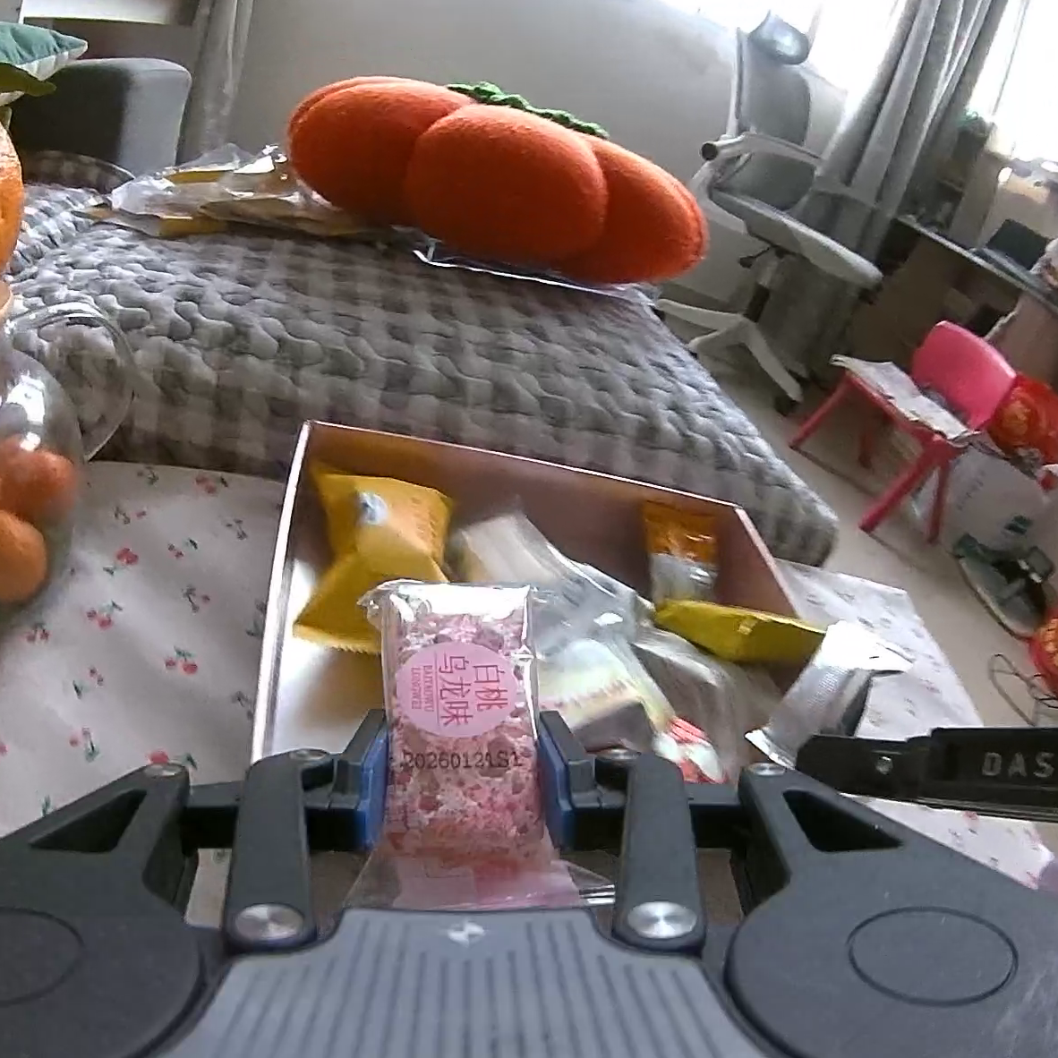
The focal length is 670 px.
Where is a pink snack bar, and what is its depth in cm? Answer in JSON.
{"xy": [460, 708], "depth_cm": 14.0}
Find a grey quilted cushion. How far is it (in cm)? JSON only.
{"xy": [335, 341], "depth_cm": 34.6}
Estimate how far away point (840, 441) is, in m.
1.624
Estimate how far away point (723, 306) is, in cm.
209.6
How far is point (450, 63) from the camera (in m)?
1.569
